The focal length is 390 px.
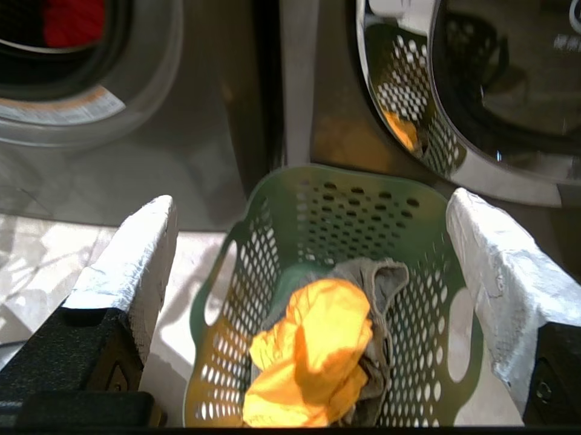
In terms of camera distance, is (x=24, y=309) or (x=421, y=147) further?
(x=24, y=309)

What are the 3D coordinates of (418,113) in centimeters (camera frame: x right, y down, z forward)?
(14.9, -12.2, 45.6)

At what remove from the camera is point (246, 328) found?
620mm

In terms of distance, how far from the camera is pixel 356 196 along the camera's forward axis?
620 millimetres

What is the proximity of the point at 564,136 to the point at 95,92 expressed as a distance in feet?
2.106

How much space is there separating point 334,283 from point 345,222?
4.28 inches

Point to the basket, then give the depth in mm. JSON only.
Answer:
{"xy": [327, 193], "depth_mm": 630}

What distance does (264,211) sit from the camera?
60.8cm

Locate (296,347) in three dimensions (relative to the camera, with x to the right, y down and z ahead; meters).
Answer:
(0.010, 0.211, 0.628)

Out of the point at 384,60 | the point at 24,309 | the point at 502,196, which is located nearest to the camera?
the point at 384,60

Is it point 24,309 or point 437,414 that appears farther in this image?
point 24,309

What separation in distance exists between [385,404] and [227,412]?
0.922 feet

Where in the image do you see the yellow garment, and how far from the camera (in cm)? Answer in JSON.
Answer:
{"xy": [310, 357], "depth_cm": 62.0}

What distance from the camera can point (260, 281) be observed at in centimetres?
66.7

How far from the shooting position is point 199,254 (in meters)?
0.855

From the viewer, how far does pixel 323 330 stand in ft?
2.052

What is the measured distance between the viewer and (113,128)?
601mm

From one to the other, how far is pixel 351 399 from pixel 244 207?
0.392 m

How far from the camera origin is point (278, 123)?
1.967 feet
